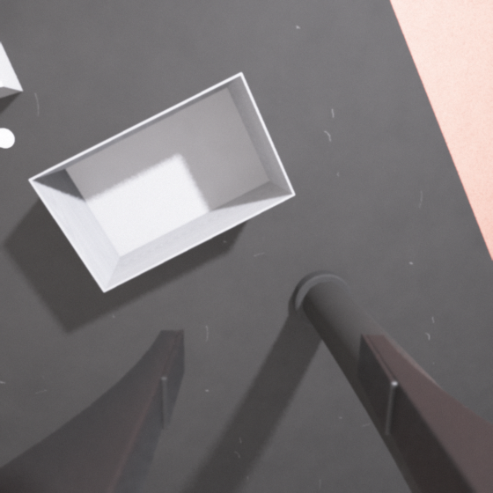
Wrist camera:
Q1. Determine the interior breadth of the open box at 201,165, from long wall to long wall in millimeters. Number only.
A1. 134

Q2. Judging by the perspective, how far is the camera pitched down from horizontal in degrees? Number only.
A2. 71

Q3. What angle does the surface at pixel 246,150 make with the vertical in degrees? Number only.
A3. 90

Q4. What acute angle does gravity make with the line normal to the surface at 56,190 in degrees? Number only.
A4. 90

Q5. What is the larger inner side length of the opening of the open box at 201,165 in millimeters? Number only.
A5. 233

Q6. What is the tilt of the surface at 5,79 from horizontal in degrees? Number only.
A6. 90

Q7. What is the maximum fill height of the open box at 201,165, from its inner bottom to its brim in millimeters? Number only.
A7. 123

